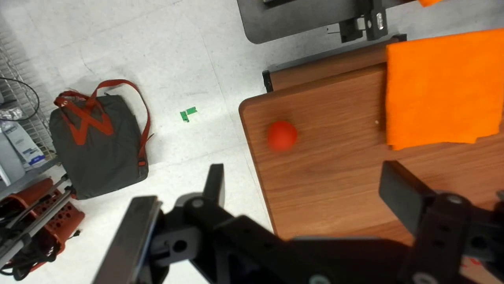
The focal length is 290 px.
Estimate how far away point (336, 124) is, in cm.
42.4
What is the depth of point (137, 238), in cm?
9.3
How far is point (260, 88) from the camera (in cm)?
113.3
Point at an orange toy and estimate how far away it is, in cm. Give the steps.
Position in the image: (282, 135)
Endpoints: (266, 136), (297, 136)
Span in the image = 297 − 266 = 31 px
True span ≈ 4.5 cm
Distance = focal length × true span / span in the image = 290 × 4.5 / 31 = 42.1 cm
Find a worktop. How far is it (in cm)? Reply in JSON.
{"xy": [331, 165], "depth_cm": 45.0}
